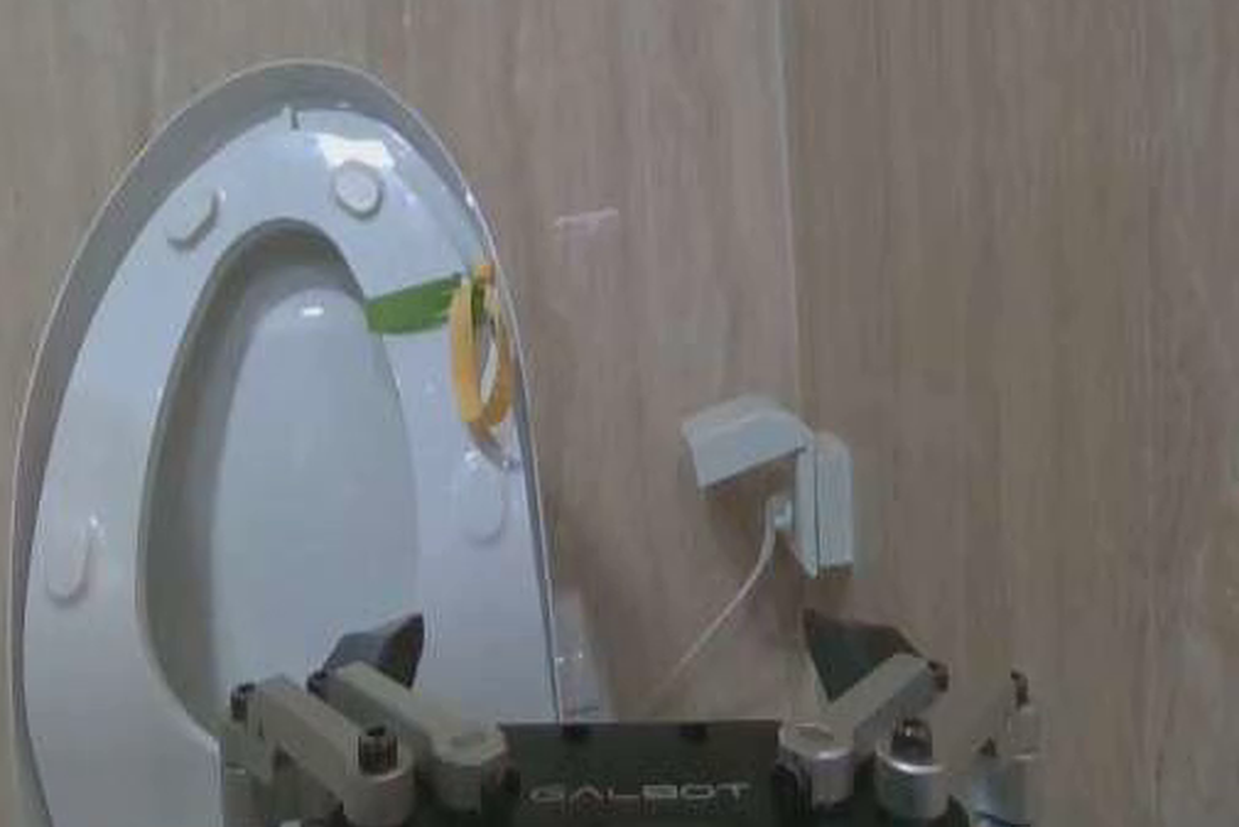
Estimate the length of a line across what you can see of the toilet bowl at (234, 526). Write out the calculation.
Real size ≈ 38.7 cm
Edges: (15, 500), (546, 565)
Apparent size = √((546 − 15)² + (565 − 500)²) = 535 px
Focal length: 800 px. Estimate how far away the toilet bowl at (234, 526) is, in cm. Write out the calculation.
Distance = focal length × real size ÷ apparent size = 800 × 38.7 ÷ 535 = 57.9 cm
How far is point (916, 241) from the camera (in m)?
0.624
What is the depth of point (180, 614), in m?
0.599
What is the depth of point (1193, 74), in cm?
35.5
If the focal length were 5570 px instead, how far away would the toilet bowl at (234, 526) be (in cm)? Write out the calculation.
Distance = focal length × real size ÷ apparent size = 5570 × 38.7 ÷ 535 = 402.9 cm
